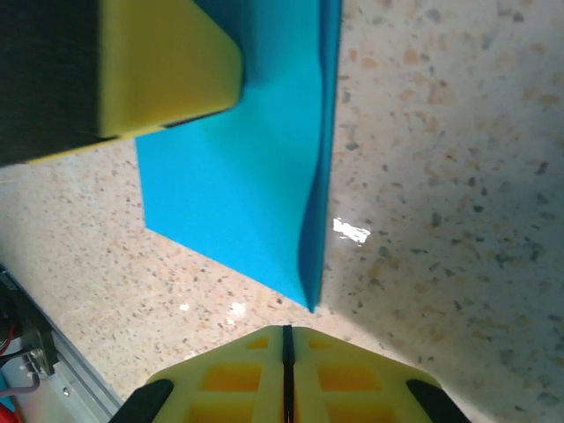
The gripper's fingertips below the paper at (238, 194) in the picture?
yes
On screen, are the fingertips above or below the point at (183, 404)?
above
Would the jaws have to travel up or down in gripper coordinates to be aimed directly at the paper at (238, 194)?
up
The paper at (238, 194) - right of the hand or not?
no
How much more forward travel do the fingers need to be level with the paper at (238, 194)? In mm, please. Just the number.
37
